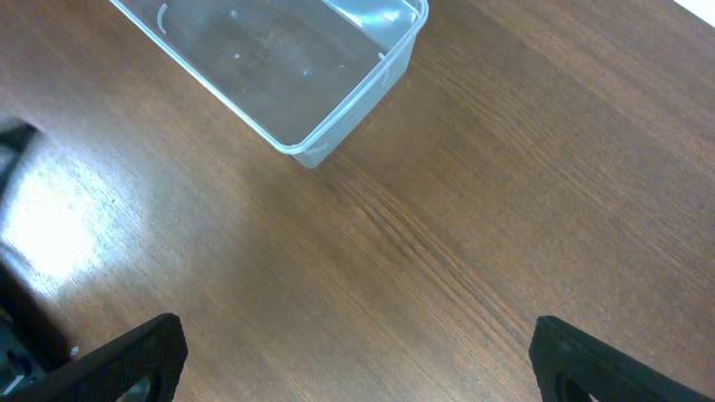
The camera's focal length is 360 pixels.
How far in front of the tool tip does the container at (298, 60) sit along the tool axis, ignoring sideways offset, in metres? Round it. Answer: about 0.38 meters
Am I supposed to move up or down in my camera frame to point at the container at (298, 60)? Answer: up
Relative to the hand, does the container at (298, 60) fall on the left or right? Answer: left
